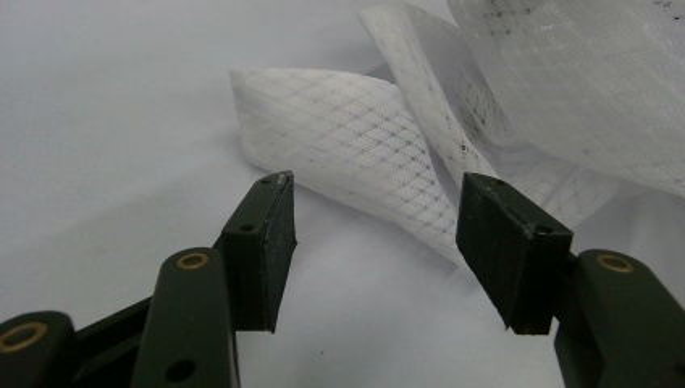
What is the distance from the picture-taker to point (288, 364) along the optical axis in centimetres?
12.1

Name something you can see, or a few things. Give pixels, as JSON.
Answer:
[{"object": "mesh", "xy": [348, 146]}]

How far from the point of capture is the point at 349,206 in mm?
153

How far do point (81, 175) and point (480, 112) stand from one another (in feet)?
0.616

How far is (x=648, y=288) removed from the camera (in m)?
0.061

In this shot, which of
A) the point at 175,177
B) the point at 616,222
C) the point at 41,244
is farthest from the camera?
the point at 616,222

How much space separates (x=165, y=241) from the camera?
122 millimetres

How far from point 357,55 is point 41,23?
13.6 cm

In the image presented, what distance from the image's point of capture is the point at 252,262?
0.072 metres

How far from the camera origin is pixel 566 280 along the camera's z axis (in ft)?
0.225

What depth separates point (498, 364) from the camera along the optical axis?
5.90 inches

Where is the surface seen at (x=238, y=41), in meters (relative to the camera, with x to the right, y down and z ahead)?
(-0.049, -0.072, 0.164)

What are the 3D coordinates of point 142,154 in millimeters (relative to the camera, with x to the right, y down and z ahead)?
(-75, -15, 130)

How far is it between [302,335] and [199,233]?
53mm

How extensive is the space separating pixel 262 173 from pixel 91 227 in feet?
0.199

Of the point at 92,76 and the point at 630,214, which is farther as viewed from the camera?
the point at 630,214

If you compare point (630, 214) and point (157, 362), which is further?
point (630, 214)

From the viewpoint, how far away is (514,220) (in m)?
0.075
